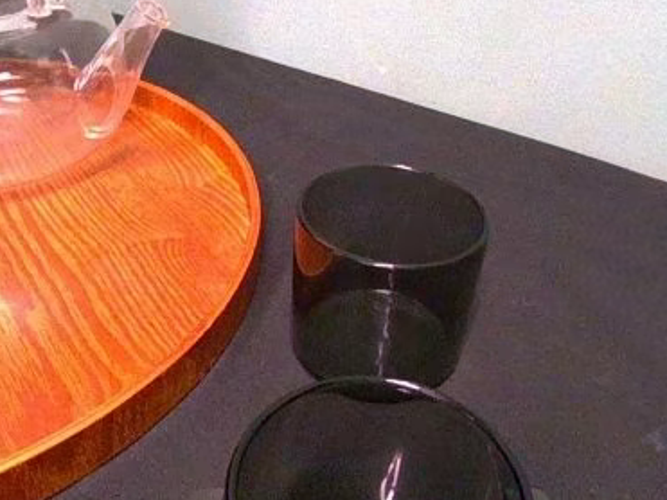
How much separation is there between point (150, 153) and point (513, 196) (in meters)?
0.190

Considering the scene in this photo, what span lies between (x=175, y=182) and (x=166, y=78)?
0.150 metres

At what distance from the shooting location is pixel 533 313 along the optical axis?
29.0 cm

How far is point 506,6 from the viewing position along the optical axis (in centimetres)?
41.4

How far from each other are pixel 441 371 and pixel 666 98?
239 mm

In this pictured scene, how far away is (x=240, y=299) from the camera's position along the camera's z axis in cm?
26.8

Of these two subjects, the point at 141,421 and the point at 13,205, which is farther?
the point at 13,205

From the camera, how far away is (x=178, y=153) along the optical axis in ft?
1.228

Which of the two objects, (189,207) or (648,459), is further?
(189,207)

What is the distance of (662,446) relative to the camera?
234 mm

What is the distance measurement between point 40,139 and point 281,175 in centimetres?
11.6

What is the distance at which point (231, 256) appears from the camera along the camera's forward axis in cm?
30.3

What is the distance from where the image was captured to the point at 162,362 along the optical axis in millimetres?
225

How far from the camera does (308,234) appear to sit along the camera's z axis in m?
0.225

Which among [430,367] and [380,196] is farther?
[380,196]

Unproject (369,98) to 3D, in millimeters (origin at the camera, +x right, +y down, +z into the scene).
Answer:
(23, -97, 462)

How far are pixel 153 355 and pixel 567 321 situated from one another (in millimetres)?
164

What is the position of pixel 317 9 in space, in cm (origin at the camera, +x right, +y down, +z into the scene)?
(-1.1, -15.8, 47.9)

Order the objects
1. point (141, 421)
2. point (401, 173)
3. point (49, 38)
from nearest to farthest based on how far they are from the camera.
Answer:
point (141, 421)
point (401, 173)
point (49, 38)

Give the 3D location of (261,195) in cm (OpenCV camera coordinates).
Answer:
(-3.6, -2.7, 35.5)

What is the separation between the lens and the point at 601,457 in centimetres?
22.8

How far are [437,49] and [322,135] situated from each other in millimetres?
98

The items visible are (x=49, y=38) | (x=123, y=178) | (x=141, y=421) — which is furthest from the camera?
(x=123, y=178)
